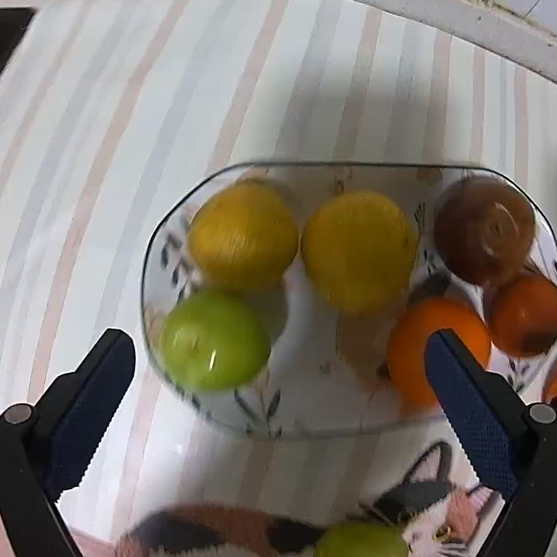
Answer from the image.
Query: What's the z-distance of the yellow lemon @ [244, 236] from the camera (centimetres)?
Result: 18.5 centimeters
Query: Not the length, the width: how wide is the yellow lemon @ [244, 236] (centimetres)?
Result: 5.4 centimeters
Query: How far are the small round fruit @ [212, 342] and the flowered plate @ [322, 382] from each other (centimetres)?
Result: 8.6 centimeters
